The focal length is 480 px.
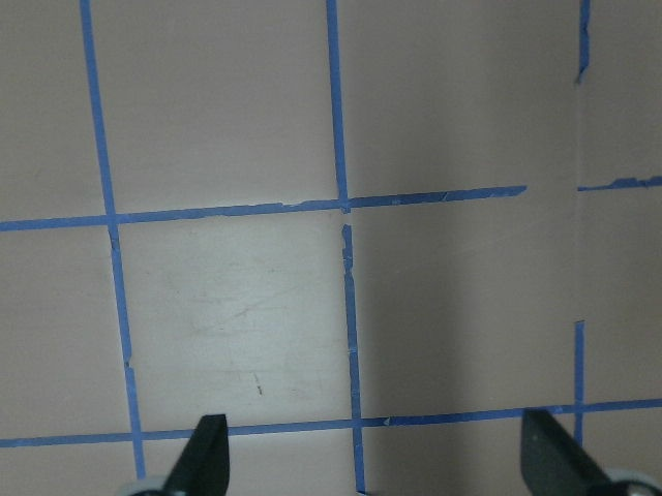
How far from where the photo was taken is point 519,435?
528mm

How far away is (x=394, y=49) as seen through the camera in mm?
470

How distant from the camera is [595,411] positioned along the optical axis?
0.53 metres

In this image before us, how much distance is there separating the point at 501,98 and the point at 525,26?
72mm

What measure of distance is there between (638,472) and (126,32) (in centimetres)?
71.8

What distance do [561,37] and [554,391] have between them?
366 millimetres

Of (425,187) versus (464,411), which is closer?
(425,187)

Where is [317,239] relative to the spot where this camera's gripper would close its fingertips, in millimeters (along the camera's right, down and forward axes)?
(-30, -69, 336)

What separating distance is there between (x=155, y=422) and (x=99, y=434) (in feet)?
0.21

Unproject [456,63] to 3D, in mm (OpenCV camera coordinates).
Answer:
(121, -184, 472)

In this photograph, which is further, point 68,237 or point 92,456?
point 92,456

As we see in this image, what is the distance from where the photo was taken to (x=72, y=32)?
0.47 metres

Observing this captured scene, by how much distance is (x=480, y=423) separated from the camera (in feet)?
1.73

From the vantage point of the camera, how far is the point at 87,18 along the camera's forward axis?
0.46m

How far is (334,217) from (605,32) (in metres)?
0.32

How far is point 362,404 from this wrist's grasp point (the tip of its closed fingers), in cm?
37.9

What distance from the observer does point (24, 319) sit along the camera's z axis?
0.51 meters

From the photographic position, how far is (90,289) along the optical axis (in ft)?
1.65

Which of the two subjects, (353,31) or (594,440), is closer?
(353,31)

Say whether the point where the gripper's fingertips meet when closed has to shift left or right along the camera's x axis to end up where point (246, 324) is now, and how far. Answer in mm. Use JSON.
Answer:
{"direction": "left", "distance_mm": 105}

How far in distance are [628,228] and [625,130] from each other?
0.329ft

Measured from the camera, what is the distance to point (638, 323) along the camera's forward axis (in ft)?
1.68

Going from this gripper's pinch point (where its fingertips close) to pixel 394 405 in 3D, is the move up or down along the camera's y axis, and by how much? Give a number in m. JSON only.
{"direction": "down", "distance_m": 0.112}

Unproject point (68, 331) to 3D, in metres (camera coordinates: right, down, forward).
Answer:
(-0.281, 0.086, 0.508)

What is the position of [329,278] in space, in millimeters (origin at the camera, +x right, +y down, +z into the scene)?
(-5, 30, 502)
